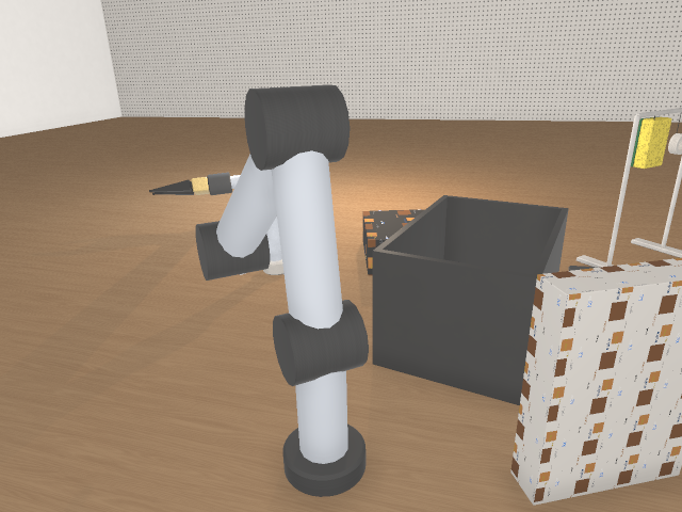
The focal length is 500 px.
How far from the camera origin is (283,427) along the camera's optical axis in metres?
0.750

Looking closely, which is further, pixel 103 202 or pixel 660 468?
pixel 103 202

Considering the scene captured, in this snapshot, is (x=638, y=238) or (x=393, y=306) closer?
(x=393, y=306)

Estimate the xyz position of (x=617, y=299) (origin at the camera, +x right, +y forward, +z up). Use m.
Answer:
(0.288, 0.518, -0.045)

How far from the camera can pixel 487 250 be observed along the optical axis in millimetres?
1106

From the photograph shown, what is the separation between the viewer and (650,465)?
628mm

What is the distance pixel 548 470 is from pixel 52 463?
65.8 cm

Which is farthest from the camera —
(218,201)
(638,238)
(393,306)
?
(218,201)

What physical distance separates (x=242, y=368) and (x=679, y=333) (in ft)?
2.170

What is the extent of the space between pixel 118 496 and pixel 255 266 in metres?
0.348

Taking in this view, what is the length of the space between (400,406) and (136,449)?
1.298ft

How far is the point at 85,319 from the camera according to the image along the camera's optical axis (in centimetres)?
108.0

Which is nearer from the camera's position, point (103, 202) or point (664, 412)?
point (664, 412)

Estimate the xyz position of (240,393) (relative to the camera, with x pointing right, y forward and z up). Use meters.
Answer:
(-0.168, 0.829, -0.229)

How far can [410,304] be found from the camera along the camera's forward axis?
815 mm

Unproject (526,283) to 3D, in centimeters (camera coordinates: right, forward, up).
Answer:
(26.5, 70.9, -3.9)

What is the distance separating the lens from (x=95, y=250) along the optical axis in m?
1.476

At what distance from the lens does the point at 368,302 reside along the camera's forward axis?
44.16 inches

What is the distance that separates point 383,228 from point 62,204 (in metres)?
1.389

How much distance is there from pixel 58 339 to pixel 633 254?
4.645 feet

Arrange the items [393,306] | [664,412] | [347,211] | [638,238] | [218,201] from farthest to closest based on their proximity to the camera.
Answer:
[218,201] → [347,211] → [638,238] → [393,306] → [664,412]

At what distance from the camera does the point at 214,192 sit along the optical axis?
1572 mm

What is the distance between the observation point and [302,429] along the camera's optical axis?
630mm
